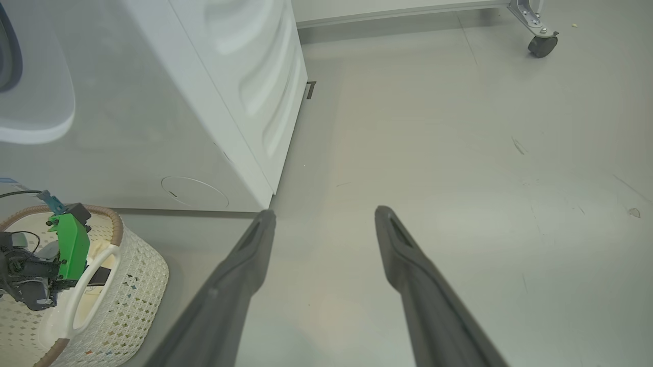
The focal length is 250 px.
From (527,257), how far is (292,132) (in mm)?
481

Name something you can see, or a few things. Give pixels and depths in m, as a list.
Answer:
- washing machine (240, 102): 0.346 m
- basket (132, 285): 0.342 m
- small black caster (541, 45): 0.619 m

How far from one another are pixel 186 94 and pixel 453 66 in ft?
2.236

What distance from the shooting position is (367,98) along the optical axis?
0.640 m

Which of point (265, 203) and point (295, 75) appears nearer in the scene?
point (265, 203)

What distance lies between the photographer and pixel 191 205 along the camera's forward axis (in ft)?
1.522

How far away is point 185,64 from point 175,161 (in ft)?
0.498

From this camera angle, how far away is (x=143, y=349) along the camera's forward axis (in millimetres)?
368

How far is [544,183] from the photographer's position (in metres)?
0.435

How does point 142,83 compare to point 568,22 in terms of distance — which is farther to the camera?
point 568,22

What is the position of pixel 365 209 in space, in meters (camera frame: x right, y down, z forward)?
(0.065, 0.042, 0.453)

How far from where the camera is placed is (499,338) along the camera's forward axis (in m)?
0.314

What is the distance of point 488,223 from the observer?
1.349 ft

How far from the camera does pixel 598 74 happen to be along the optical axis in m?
0.567

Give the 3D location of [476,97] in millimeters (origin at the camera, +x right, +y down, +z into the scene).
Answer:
(348, -212, 588)

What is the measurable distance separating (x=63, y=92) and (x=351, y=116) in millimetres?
498

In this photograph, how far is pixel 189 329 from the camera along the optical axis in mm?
61

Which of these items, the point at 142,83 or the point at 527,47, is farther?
the point at 527,47
